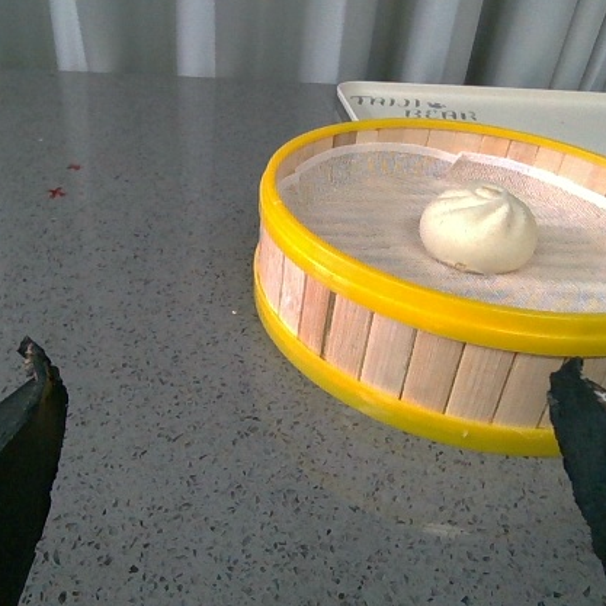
Measured point to point, the steamer basket located at (413, 345) and the bun located at (480, 227) are 10 centimetres apart.
The scene depth at the steamer basket is 22 centimetres.
Measured across, the bun comes to 6 centimetres.
